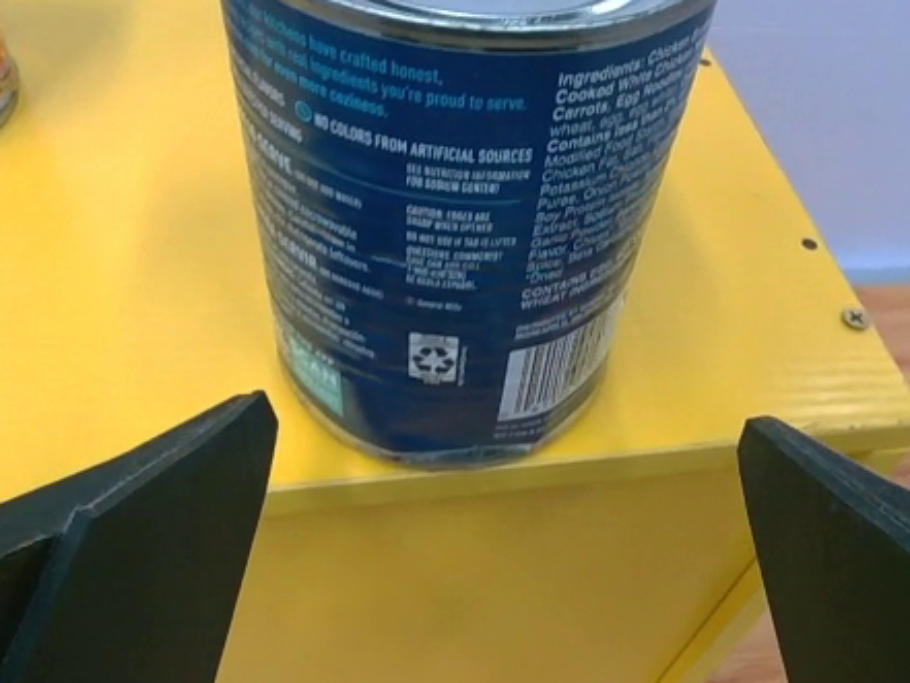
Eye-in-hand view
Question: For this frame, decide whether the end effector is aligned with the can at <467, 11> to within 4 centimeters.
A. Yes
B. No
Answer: B.

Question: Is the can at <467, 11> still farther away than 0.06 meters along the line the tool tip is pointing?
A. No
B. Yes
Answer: A.

